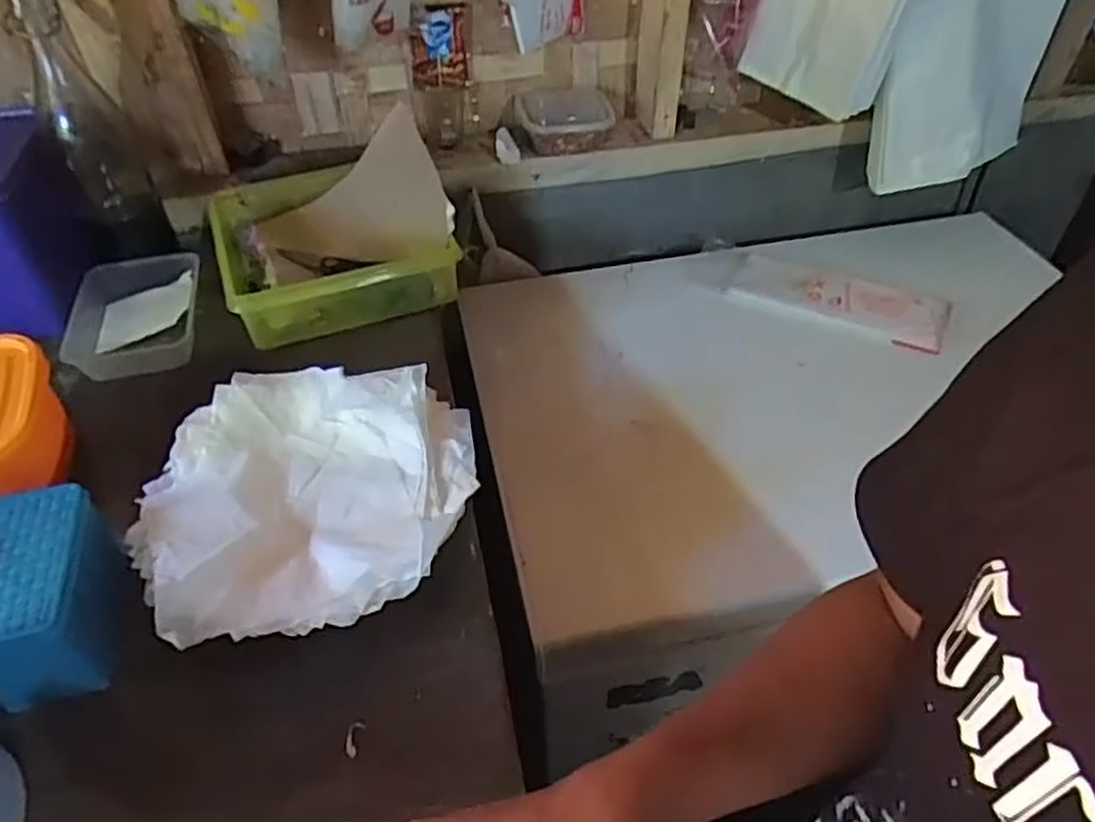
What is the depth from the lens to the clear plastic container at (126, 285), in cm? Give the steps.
Opposite edges: (63, 335), (194, 335)
Actual size across the view ≈ 13.8 cm
Size in the image = 194 - 63 = 131 px
Focal length ≈ 730 px
Distance = focal length × actual size / size in the image = 730 × 13.8 / 131 = 76.9 cm
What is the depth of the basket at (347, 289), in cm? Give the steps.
Opposite edges: (224, 299), (455, 240)
Actual size across the view ≈ 26.8 cm
Size in the image = √((455 - 224)² + (299 - 240)²) = 238 px
Distance = focal length × actual size / size in the image = 730 × 26.8 / 238 = 82.2 cm
